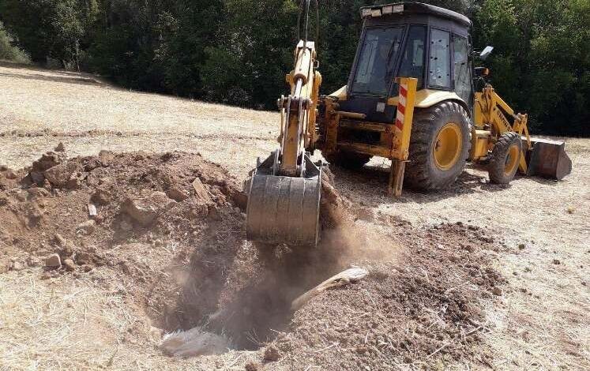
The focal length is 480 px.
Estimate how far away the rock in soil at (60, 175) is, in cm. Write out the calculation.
Edge pixels: (46, 179), (77, 163)
True size: about 34.4 cm
Size in pixels = sqrt((77 - 46)^2 + (179 - 163)^2) = 35 px
Depth = focal length * true size / size in pixels = 480 * 34.4 / 35 = 471.8 cm
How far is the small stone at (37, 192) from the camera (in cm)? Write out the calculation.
Edge pixels: (27, 192), (48, 192)
True size: about 20.4 cm
Size in pixels = 48 - 27 = 21 px
Depth = focal length * true size / size in pixels = 480 * 20.4 / 21 = 466.3 cm
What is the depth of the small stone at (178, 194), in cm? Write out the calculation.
Edge pixels: (167, 190), (187, 198)
True size: about 20.6 cm
Size in pixels = sqrt((187 - 167)^2 + (198 - 190)^2) = 22 px
Depth = focal length * true size / size in pixels = 480 * 20.6 / 22 = 449.5 cm
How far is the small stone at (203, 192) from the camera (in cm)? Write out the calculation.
Edge pixels: (195, 178), (210, 203)
True size: about 28.9 cm
Size in pixels = sqrt((210 - 195)^2 + (203 - 178)^2) = 29 px
Depth = focal length * true size / size in pixels = 480 * 28.9 / 29 = 478.3 cm
